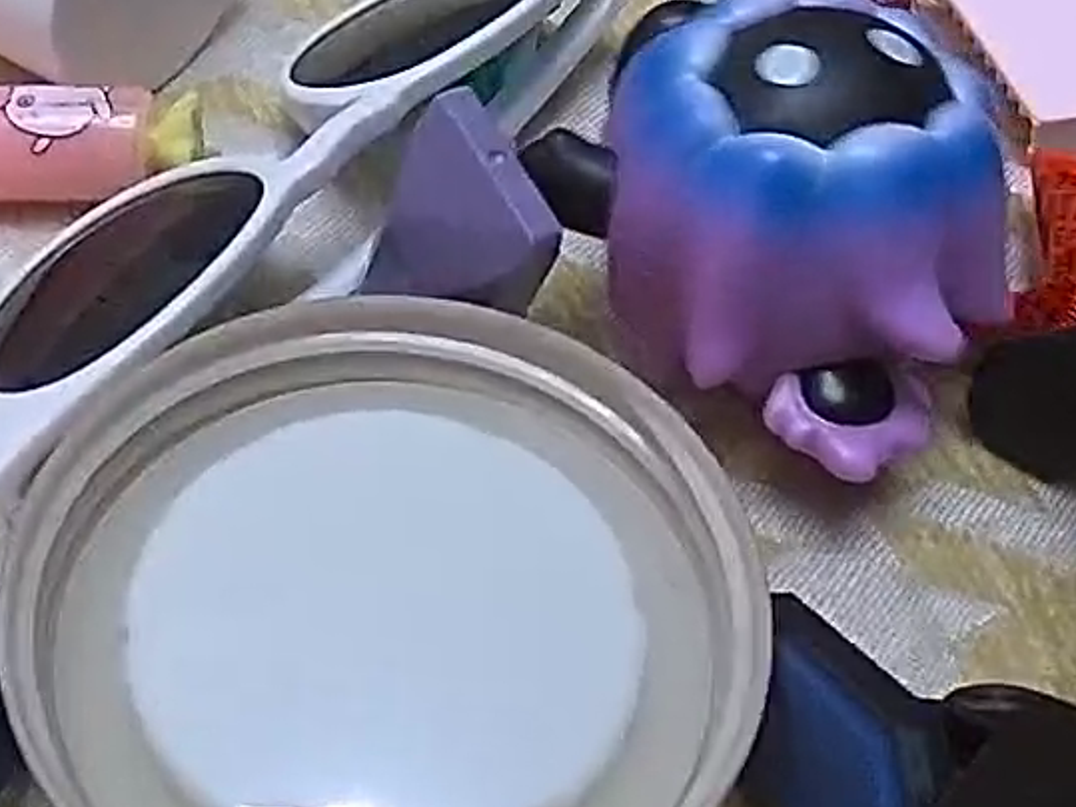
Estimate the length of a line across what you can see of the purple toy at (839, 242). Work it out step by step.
True size ≈ 5.4 cm
Edges: (622, 51), (964, 352)
Size in pixels = √((964 - 622)² + (352 - 51)²) = 456 px
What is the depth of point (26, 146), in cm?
20.4
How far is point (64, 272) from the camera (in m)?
0.194
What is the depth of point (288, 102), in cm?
21.9
